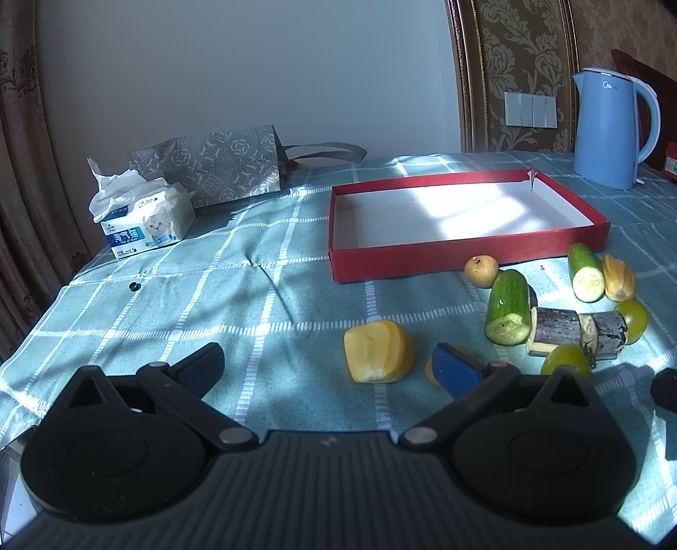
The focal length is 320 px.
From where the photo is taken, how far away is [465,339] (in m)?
0.21

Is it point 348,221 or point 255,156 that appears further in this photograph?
point 255,156

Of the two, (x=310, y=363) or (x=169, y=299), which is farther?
(x=169, y=299)

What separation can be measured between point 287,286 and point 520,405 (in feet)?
0.78

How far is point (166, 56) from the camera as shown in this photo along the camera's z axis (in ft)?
2.04

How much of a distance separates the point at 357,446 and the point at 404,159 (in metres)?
0.62

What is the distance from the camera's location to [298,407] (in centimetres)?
18.2

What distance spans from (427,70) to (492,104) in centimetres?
18.4

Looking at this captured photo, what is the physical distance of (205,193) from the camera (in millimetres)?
503

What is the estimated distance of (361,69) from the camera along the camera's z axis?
661 mm

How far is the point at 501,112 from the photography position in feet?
2.06

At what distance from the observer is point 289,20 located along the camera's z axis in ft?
1.95

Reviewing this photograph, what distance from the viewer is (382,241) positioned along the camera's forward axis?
335 millimetres

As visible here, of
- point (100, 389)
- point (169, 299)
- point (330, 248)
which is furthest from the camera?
point (169, 299)

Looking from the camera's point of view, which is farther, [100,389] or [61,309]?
[61,309]

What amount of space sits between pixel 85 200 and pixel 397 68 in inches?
41.68

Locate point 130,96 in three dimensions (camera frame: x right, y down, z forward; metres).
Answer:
(-0.566, -0.493, 0.672)

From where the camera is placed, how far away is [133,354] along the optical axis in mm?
240

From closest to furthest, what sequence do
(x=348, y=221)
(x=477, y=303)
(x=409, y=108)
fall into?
(x=477, y=303) < (x=348, y=221) < (x=409, y=108)

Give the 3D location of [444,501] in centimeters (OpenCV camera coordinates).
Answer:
(2.0, 4.1, 4.1)

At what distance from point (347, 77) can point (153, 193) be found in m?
0.54

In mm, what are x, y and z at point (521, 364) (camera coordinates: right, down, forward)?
(130, 65, 177)

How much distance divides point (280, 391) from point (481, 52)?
0.79m
